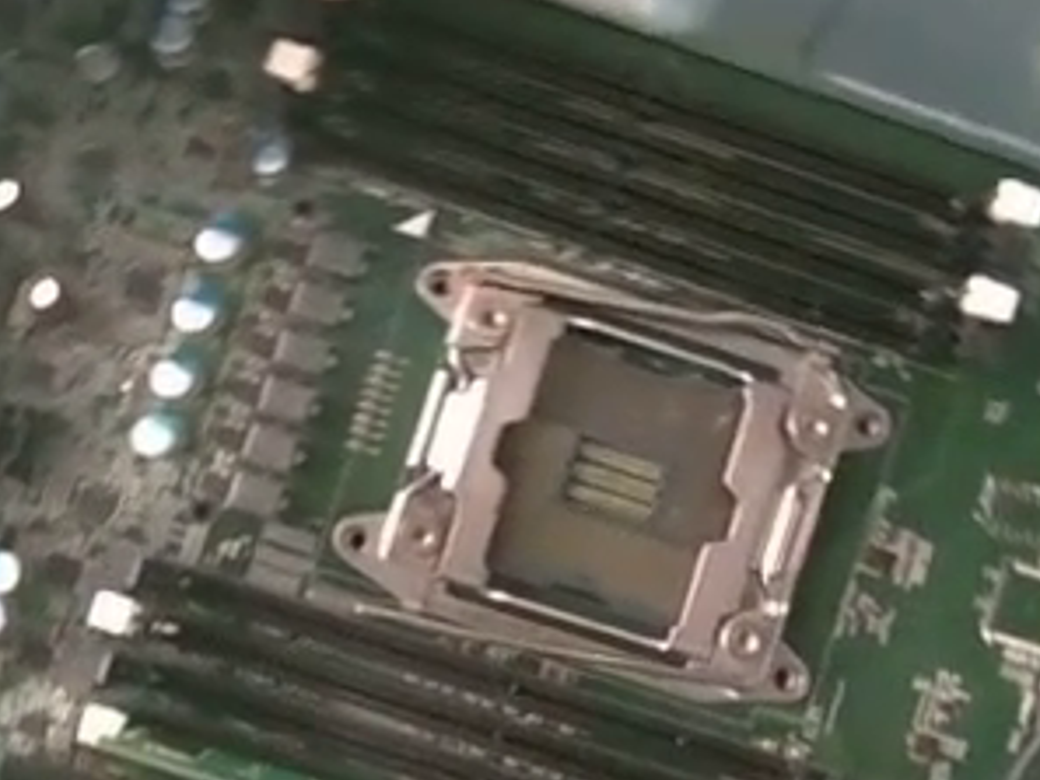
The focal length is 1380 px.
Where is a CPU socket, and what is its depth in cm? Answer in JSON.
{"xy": [621, 463], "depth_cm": 28.9}
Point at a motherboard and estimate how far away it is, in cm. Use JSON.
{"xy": [527, 487], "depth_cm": 28.6}
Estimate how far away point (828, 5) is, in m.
0.254
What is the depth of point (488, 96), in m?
0.288
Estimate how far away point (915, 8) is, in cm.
24.6
